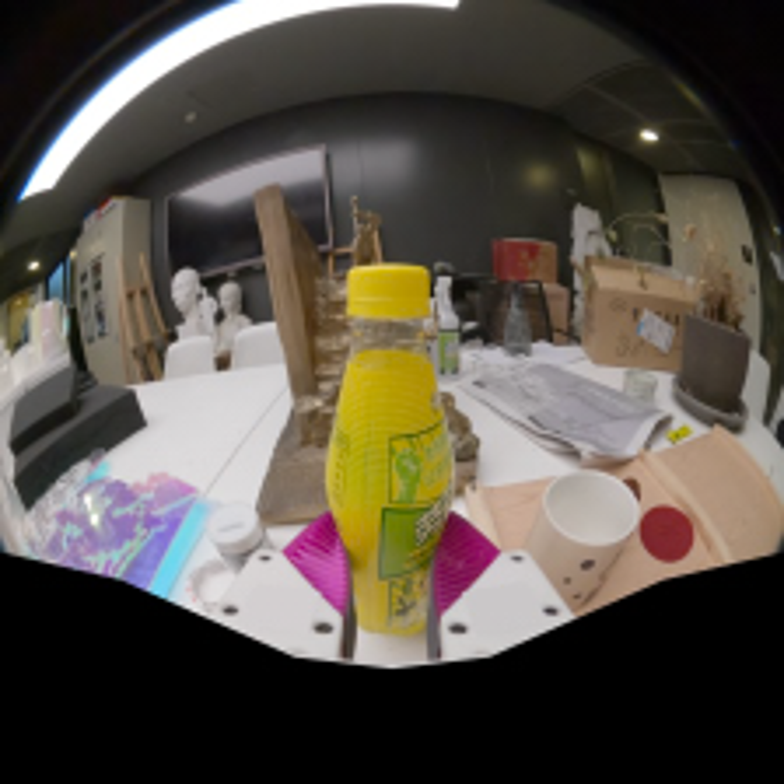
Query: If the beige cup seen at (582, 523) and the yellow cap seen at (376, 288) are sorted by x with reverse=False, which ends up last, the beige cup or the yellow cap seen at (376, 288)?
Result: The beige cup.
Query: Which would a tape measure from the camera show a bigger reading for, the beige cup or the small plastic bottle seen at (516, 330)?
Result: The small plastic bottle.
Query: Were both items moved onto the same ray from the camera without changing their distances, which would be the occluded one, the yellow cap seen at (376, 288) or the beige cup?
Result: The beige cup.
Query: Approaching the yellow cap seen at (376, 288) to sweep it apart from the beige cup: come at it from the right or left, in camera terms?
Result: Right.
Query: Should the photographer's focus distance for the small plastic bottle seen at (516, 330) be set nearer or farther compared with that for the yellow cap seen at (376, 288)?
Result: Farther.
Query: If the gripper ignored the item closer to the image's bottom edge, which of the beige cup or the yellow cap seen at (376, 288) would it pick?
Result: The yellow cap.
